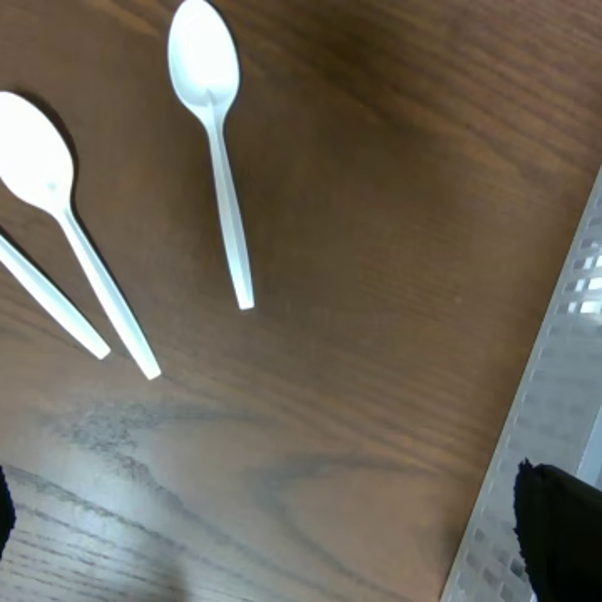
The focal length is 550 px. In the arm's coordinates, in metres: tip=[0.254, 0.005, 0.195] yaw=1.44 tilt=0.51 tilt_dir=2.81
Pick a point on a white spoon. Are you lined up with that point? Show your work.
White spoon: pixel (24, 141)
Spot straight below the gripper: (212, 379)
Offset right in the picture ≈ -0.101 m
Offset up in the picture ≈ 0.125 m
Picture right, in the arm's axes = (cos(yaw), sin(yaw)) = (cos(1.44), sin(1.44)) = (0.130, 0.991)
Picture up, in the arm's axes = (-sin(yaw), cos(yaw)) = (-0.991, 0.130)
Move = offset right · picture right + offset up · picture up = -0.101 · (0.130, 0.991) + 0.125 · (-0.991, 0.130) = (-0.137, -0.084) m
Target = tip + move = (0.254, 0.005) + (-0.137, -0.084) = (0.117, -0.079) m
Length of the move = √((-0.137)² + (-0.084)²) = 0.161 m
Lined up (within 0.02 m)? 0.161 ≥ 0.02, so no
